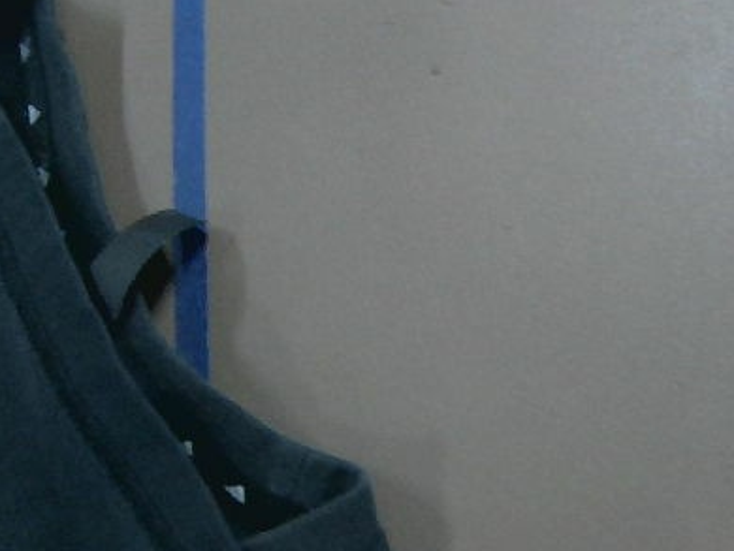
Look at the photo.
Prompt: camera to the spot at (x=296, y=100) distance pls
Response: Roughly 257 mm.

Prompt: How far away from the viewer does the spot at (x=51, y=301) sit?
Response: It's about 244 mm away.

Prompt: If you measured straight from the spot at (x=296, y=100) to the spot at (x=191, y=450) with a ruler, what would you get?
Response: 103 mm

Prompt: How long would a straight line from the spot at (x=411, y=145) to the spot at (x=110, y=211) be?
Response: Estimated: 90 mm.

